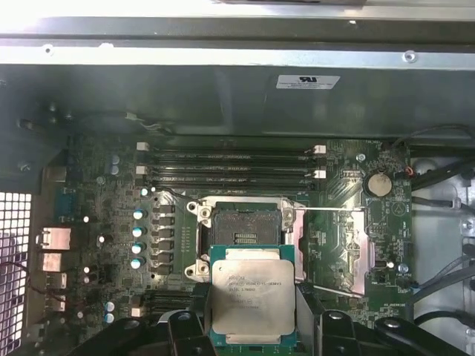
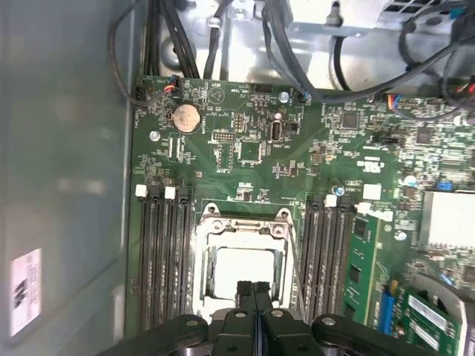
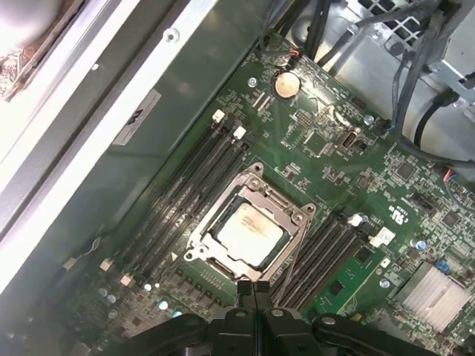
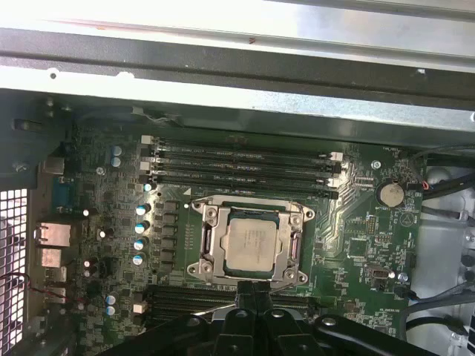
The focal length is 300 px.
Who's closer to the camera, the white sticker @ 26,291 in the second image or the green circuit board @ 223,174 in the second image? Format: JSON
{"estimate": "white sticker"}
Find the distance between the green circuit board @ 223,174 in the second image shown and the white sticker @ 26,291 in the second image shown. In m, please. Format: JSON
{"estimate_m": 0.140}
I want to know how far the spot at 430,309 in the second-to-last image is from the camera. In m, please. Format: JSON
{"estimate_m": 0.245}
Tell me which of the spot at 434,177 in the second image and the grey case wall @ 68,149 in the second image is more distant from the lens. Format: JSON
{"estimate": "spot at 434,177 in the second image"}
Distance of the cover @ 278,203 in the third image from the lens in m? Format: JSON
{"estimate_m": 0.241}
